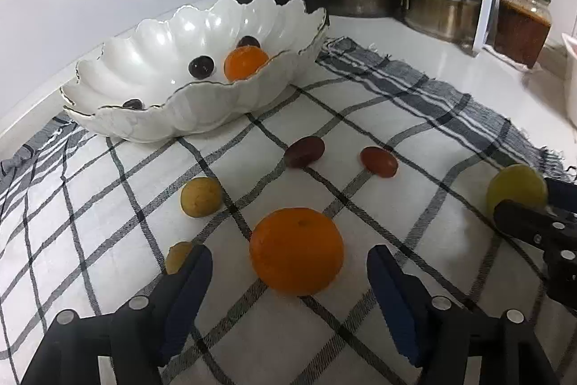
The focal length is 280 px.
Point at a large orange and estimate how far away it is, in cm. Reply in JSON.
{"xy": [296, 250], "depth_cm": 12.2}
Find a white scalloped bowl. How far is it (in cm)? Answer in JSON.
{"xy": [149, 115], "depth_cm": 16.3}
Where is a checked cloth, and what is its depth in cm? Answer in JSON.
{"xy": [69, 222], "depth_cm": 17.7}
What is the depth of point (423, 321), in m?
0.065
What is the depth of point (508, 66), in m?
0.322
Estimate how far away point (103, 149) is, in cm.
23.6
